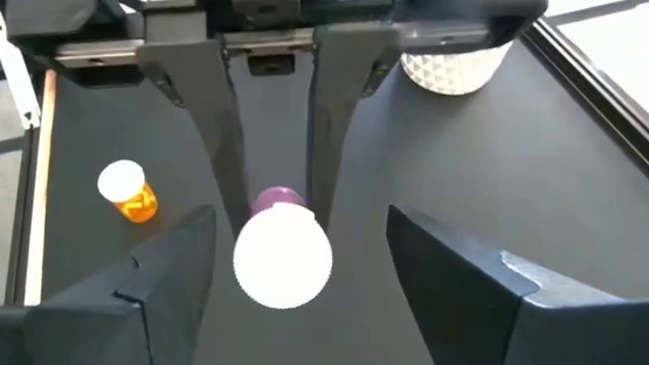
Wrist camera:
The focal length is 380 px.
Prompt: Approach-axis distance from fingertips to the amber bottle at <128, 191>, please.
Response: The amber bottle at <128, 191> is 10.0 inches ahead.

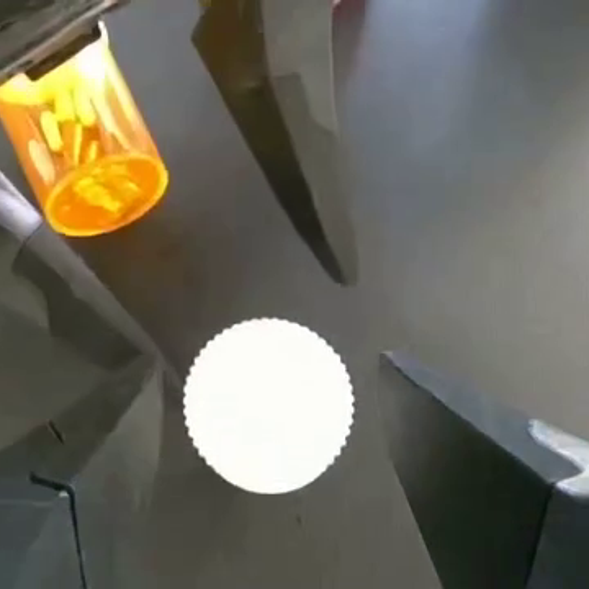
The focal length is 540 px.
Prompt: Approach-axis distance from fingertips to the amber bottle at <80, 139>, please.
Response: The amber bottle at <80, 139> is 2.6 inches ahead.

